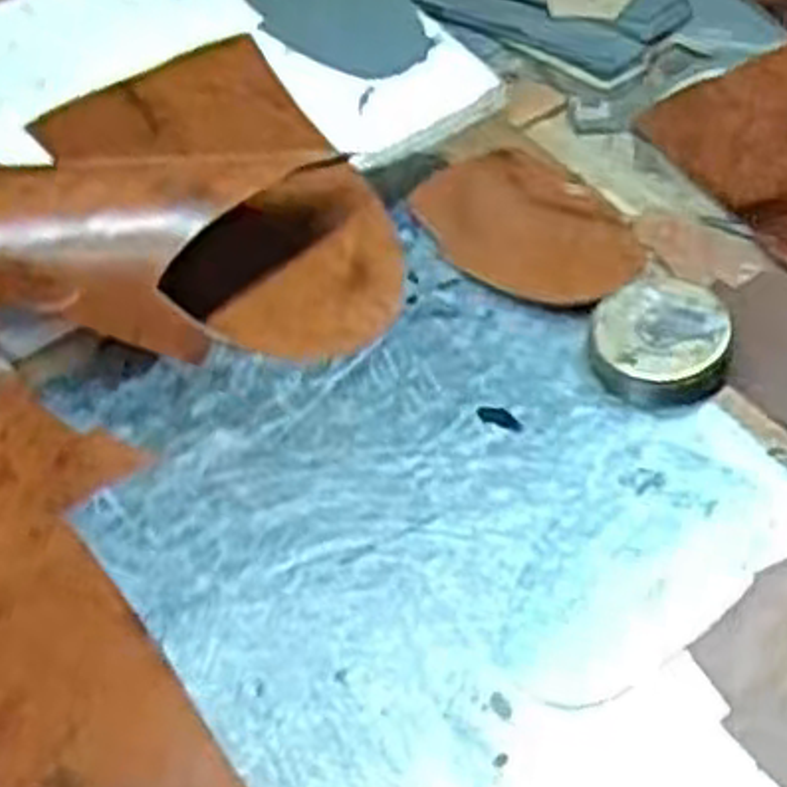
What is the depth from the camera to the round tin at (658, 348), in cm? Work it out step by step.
Edge pixels: (587, 340), (732, 340)
Actual size across the view ≈ 8.0 cm
Size in pixels = 732 − 587 = 145 px
Focal length ≈ 1320 px
Depth = focal length × actual size / size in pixels = 1320 × 8.0 / 145 = 72.8 cm
